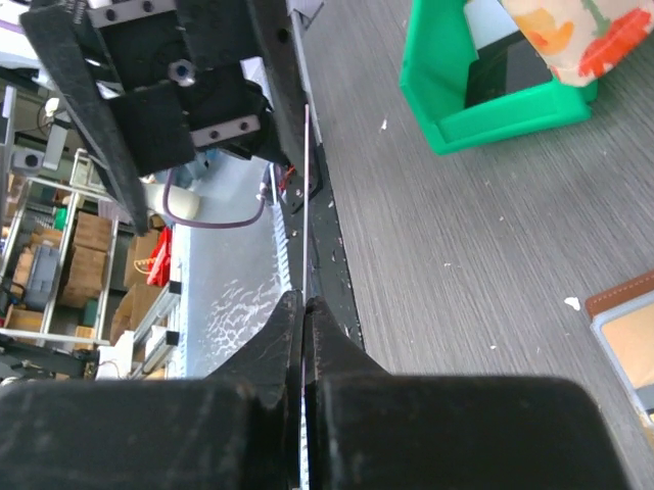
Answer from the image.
Operator: Kindly provide the distance between the spot at (x=44, y=295) and the spot at (x=55, y=151). I need it in cm. Digits only.
Robot: 313.7
Operator: Kindly provide the distance between the spot at (x=510, y=182) and the spot at (x=1, y=32). I need it in cm. Digits only.
Robot: 47.2
Operator: Kindly provide the distance between the spot at (x=511, y=283) and the spot at (x=64, y=300). I need it in cm. Digits only.
Robot: 407.5
